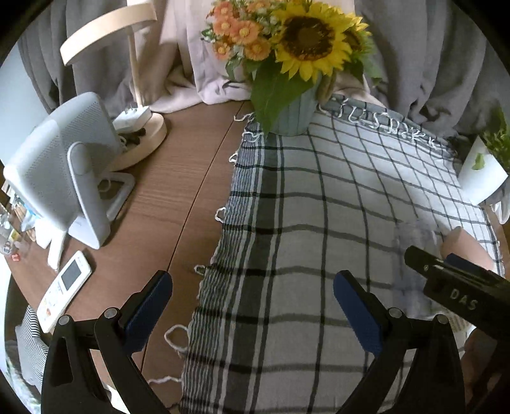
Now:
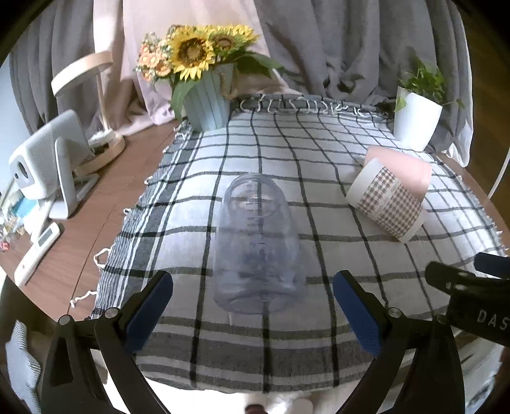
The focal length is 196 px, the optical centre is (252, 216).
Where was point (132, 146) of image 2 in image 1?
[175, 130]
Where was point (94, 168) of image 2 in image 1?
[126, 165]
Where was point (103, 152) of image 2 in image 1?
[138, 144]
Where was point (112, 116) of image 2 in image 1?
[146, 86]
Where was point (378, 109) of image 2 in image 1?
[449, 144]
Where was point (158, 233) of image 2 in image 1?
[260, 320]
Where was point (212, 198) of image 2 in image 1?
[322, 274]
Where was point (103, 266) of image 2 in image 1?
[182, 350]
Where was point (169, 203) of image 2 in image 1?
[267, 272]
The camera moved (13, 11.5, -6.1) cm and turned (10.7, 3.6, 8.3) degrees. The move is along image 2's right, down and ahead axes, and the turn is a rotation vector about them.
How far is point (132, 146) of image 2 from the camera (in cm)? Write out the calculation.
In image 1: (175, 130)
Lens distortion: too large to triangulate
Estimated depth ≈ 44.0 cm
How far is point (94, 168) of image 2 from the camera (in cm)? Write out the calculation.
In image 1: (126, 165)
Lens distortion: too large to triangulate
Estimated depth ≈ 35.9 cm
